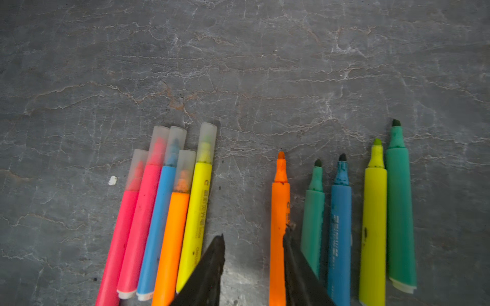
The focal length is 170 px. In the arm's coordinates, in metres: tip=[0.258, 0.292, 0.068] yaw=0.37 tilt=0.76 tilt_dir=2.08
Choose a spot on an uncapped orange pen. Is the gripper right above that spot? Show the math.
Uncapped orange pen: pixel (280, 202)
Where the gripper would land: (257, 229)
Gap right in the picture ≈ 0.019 m
Gap up in the picture ≈ 0.021 m
Picture right, in the arm's axes = (cos(yaw), sin(yaw)) = (cos(0.37), sin(0.37)) = (0.932, 0.362)
Picture up, in the arm's axes = (-sin(yaw), cos(yaw)) = (-0.362, 0.932)
Move = gap right × picture right + gap up × picture up = 0.019 × (0.932, 0.362) + 0.021 × (-0.362, 0.932) = (0.010, 0.026) m
Goal = tip + move = (0.258, 0.292) + (0.010, 0.026) = (0.268, 0.318) m
Length of the move = √(0.010² + 0.026²) = 0.028 m
Lined up (within 0.02 m)? 0.028 ≥ 0.02, so no
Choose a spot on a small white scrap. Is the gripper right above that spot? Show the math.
Small white scrap: pixel (112, 180)
Where the gripper would land: (257, 229)
Gap right in the picture ≈ -0.143 m
Gap up in the picture ≈ 0.041 m
Picture right, in the arm's axes = (cos(yaw), sin(yaw)) = (cos(0.37), sin(0.37)) = (0.932, 0.362)
Picture up, in the arm's axes = (-sin(yaw), cos(yaw)) = (-0.362, 0.932)
Move = gap right × picture right + gap up × picture up = -0.143 × (0.932, 0.362) + 0.041 × (-0.362, 0.932) = (-0.148, -0.014) m
Goal = tip + move = (0.258, 0.292) + (-0.148, -0.014) = (0.110, 0.278) m
Length of the move = √((-0.148)² + (-0.014)²) = 0.149 m
Lined up (within 0.02 m)? 0.149 ≥ 0.02, so no
